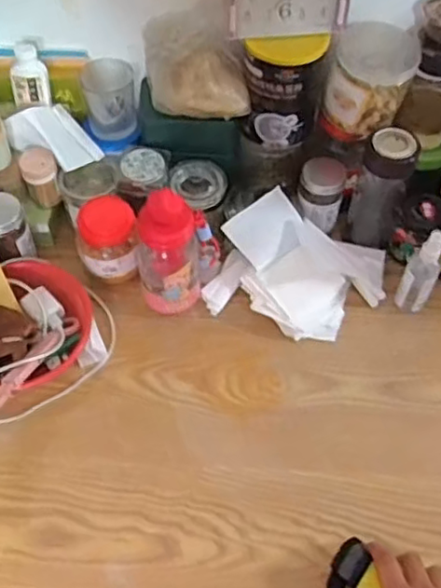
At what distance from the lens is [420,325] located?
0.868 metres

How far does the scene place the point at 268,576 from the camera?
69.5cm

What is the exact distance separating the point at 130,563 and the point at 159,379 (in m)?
0.215

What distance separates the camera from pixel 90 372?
0.815 meters

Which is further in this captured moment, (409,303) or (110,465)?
(409,303)

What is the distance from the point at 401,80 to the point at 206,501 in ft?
1.813

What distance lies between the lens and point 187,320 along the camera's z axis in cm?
86.9

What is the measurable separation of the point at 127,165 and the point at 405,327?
426 mm

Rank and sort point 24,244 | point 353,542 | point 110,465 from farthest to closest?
point 24,244 → point 110,465 → point 353,542

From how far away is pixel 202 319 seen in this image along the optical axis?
0.871 metres

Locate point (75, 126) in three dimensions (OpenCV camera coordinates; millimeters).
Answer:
(-198, -229, 858)

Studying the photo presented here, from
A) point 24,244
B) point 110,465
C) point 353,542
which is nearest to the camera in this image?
point 353,542

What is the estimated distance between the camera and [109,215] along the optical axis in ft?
2.670

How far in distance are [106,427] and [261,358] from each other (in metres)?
0.215

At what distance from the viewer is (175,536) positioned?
2.354 ft

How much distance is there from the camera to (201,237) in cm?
78.7

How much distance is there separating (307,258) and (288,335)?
104mm

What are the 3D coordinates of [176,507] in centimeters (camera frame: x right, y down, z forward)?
(-5.0, 24.2, 73.3)

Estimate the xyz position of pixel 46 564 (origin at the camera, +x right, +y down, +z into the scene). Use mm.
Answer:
(-189, 293, 697)

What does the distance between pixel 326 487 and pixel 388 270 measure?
12.26 inches

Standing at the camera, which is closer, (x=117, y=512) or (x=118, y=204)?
(x=117, y=512)

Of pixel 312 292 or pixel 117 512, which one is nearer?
pixel 117 512

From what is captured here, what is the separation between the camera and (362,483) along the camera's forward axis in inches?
29.65
